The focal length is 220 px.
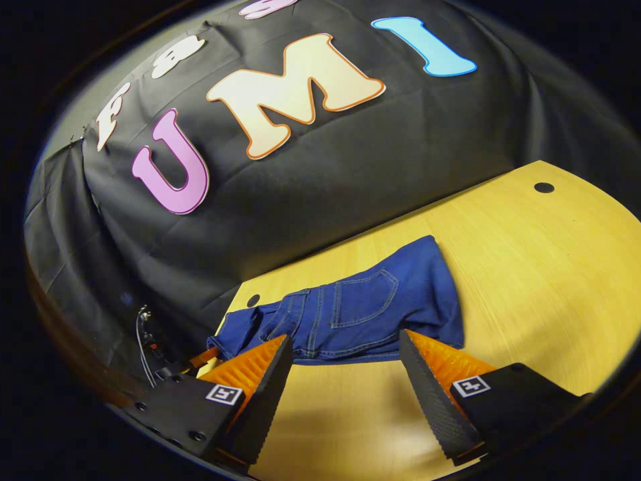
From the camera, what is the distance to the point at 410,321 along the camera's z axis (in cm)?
23.5

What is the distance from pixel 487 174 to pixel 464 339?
48.4 centimetres

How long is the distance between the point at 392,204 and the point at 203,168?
0.502 m

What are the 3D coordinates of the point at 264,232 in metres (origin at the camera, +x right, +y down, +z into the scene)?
(-0.154, -0.026, 0.579)

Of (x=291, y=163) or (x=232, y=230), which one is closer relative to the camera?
(x=291, y=163)

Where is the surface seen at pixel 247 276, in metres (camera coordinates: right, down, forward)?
(-0.256, 0.138, 0.710)

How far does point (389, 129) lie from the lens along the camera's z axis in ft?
1.309

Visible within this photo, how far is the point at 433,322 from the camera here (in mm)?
215

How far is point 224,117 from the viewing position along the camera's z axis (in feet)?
1.343

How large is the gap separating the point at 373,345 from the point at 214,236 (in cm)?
54.7

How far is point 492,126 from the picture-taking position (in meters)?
0.338

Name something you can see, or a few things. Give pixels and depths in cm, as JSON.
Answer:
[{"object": "jeans", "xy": [356, 313], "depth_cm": 30.7}]

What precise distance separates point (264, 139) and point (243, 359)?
1.591 ft

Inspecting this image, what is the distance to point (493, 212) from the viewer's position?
0.363 m

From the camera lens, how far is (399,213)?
0.518 m

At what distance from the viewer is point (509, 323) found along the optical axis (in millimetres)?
179

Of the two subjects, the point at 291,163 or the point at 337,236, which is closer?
the point at 291,163

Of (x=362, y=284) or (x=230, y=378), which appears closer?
(x=230, y=378)
